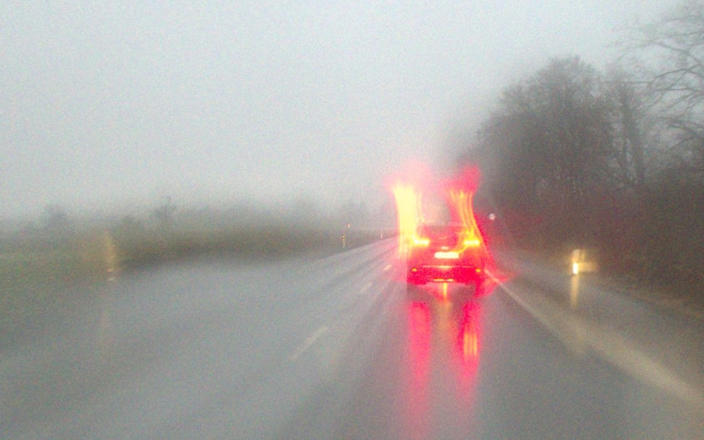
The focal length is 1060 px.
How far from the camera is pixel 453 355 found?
882 inches

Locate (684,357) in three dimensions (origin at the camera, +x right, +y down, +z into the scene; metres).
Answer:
(4.38, 1.73, 13.61)

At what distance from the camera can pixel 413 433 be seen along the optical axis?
7.74m

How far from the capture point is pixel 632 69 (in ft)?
128

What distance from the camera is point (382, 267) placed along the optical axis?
22.5 m

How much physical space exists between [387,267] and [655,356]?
9684mm

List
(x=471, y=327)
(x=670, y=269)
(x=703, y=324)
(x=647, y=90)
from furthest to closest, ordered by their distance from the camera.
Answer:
1. (x=647, y=90)
2. (x=670, y=269)
3. (x=471, y=327)
4. (x=703, y=324)

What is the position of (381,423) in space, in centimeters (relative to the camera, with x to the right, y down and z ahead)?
(23, 152, 830)

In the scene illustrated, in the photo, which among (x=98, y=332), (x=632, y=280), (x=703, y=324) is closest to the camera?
(x=98, y=332)

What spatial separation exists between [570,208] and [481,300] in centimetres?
3492

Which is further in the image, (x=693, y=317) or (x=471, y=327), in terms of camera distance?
(x=471, y=327)

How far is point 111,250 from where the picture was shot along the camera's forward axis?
65.7 ft

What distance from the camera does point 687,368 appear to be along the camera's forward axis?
11772mm

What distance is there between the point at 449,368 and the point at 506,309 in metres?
1.69

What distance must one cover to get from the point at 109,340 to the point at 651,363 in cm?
1082

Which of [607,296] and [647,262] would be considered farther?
[647,262]

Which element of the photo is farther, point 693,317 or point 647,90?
point 647,90

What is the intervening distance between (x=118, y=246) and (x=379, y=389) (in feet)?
36.9

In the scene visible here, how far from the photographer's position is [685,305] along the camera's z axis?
23.3m

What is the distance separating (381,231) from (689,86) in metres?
19.8

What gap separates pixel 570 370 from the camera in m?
19.3

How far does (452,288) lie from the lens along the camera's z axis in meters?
22.6

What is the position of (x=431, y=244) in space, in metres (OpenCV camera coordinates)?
(1.69, 0.50, 22.53)
